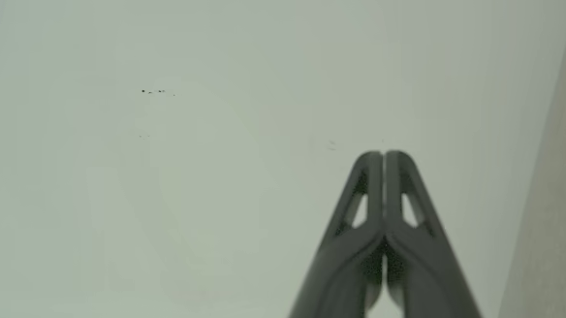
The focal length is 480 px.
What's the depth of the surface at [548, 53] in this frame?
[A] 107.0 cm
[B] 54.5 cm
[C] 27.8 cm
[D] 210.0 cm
[B] 54.5 cm
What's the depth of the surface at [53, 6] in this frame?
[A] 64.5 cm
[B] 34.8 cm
[A] 64.5 cm
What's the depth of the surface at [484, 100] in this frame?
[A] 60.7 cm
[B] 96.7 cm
[A] 60.7 cm
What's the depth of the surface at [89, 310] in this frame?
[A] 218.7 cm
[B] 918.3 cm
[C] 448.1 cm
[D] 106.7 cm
[D] 106.7 cm
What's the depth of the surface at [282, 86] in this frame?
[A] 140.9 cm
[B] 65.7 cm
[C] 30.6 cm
[B] 65.7 cm
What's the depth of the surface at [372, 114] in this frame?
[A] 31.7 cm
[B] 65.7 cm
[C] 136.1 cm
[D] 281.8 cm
[B] 65.7 cm
